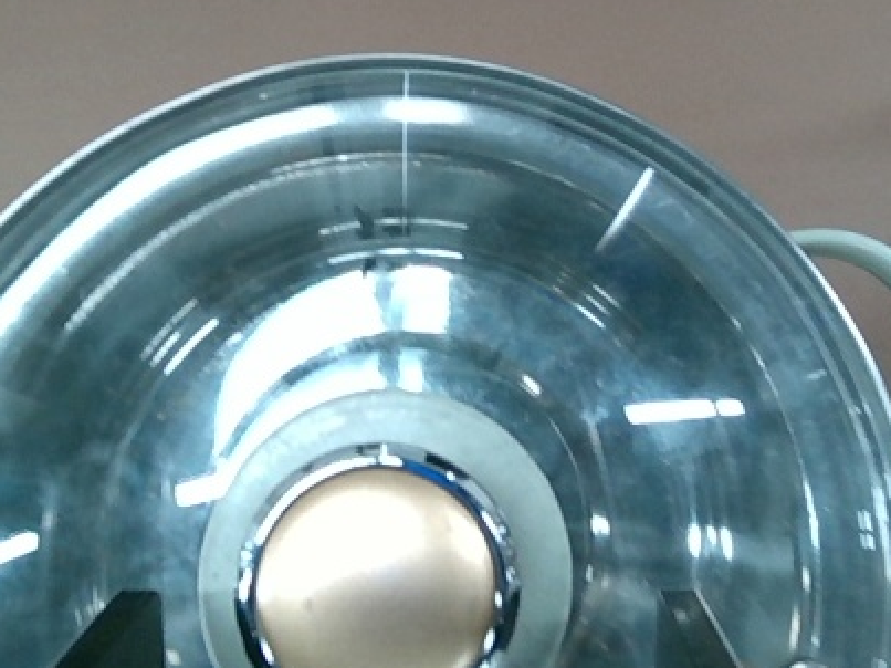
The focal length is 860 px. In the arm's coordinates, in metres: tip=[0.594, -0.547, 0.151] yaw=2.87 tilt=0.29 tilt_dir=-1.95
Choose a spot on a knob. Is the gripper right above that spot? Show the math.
Knob: at (379, 580)
Spot straight below the gripper: (410, 610)
Offset right in the picture ≈ -0.005 m
Offset up in the picture ≈ 0.008 m
Picture right, in the arm's axes = (cos(yaw), sin(yaw)) = (cos(2.87), sin(2.87)) = (-0.963, 0.268)
Picture up, in the arm's axes = (-sin(yaw), cos(yaw)) = (-0.268, -0.963)
Move = offset right * picture right + offset up * picture up = -0.005 * (-0.963, 0.268) + 0.008 * (-0.268, -0.963) = (0.003, -0.009) m
Target = tip + move = (0.594, -0.547) + (0.003, -0.009) = (0.597, -0.556) m
Length of the move = sqrt(0.003^2 + (-0.009)^2) = 0.009 m
Lined up (within 0.02 m)? 0.009 < 0.02, so yes
